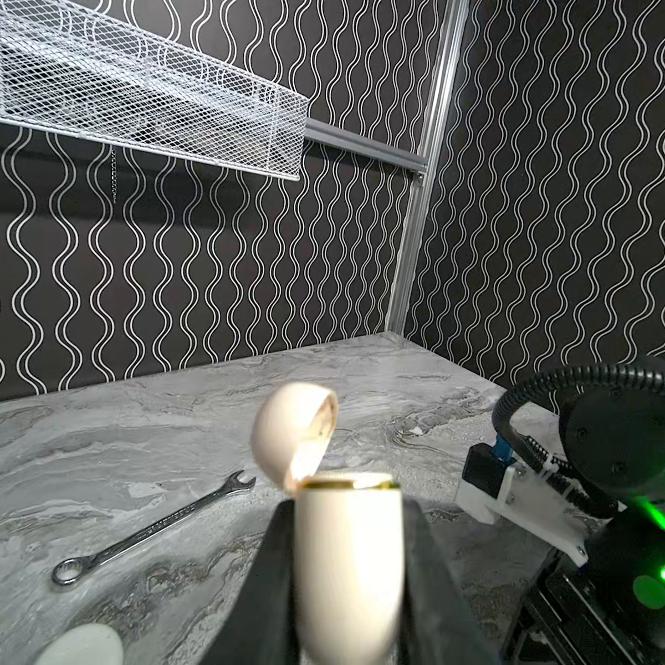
Q: The lid at (293, 428): how wide (centimetres)?
A: 1.9 cm.
Q: Compute the depth of the charging case at (349, 575) in camera coordinates. Give it in centimetres.
A: 6.6 cm.
Q: I'd like the distance from the camera to the lid at (293, 428). Give it in centimetres.
A: 8.4 cm.
